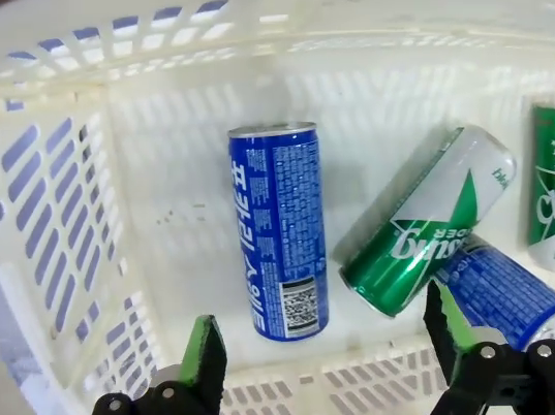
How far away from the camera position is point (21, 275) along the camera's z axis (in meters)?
0.118

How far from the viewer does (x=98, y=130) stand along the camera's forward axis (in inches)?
8.48

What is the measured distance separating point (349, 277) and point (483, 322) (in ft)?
0.300

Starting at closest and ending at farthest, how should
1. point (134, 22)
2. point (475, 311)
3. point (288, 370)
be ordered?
point (134, 22)
point (475, 311)
point (288, 370)

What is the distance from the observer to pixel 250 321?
0.278 meters

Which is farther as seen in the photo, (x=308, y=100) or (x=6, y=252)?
(x=308, y=100)

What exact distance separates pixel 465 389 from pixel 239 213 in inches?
6.41

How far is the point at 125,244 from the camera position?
0.240 meters

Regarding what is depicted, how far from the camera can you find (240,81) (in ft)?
0.744

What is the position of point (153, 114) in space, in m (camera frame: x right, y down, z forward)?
(-0.081, -0.060, 0.229)

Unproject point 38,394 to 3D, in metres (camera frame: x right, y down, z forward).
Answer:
(-0.091, 0.070, 0.108)

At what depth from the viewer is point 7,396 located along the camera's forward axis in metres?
0.088

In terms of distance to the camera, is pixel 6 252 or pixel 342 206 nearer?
pixel 6 252

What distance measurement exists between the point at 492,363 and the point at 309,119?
0.612 feet

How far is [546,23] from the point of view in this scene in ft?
0.324

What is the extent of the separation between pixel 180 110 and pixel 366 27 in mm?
136

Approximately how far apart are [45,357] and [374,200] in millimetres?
220

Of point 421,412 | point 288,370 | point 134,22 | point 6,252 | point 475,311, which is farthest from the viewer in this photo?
point 288,370

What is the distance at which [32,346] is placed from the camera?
0.115 m

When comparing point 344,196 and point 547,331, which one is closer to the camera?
point 547,331

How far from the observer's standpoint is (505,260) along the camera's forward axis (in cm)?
20.7

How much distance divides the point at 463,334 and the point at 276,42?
15.0 centimetres

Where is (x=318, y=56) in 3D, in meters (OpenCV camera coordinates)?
(0.026, -0.096, 0.225)
